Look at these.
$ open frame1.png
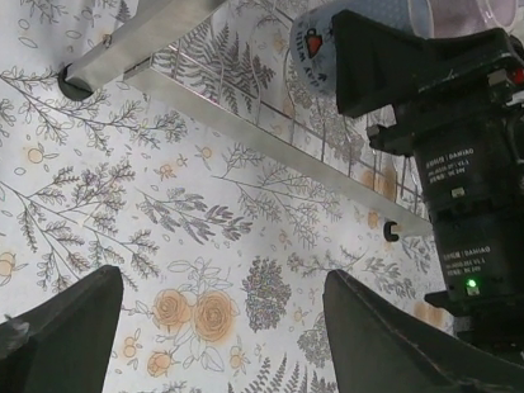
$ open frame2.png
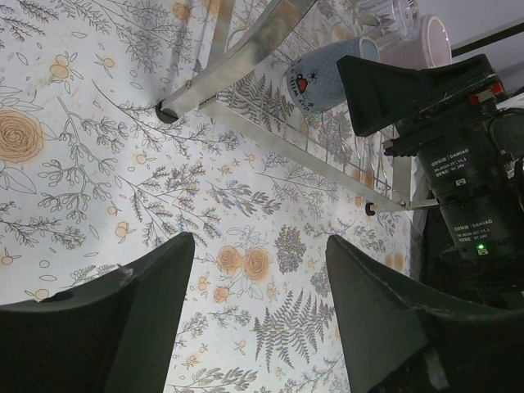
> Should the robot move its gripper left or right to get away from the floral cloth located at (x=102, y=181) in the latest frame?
Right
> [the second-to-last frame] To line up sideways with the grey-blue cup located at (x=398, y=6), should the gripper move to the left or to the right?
Right
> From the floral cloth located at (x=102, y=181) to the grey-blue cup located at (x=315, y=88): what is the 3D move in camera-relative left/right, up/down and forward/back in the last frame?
Right by 19.5 cm, then up by 10.6 cm, then forward by 6.9 cm
